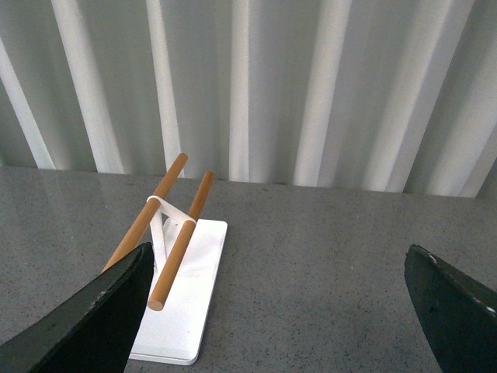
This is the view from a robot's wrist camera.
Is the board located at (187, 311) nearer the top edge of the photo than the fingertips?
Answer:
No.
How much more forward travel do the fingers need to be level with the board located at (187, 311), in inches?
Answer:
About 7.4 inches.
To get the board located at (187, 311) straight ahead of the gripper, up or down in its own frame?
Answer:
Down.
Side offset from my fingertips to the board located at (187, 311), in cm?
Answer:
Left by 8.6 centimetres.
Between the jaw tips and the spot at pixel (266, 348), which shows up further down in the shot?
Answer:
The spot at pixel (266, 348).
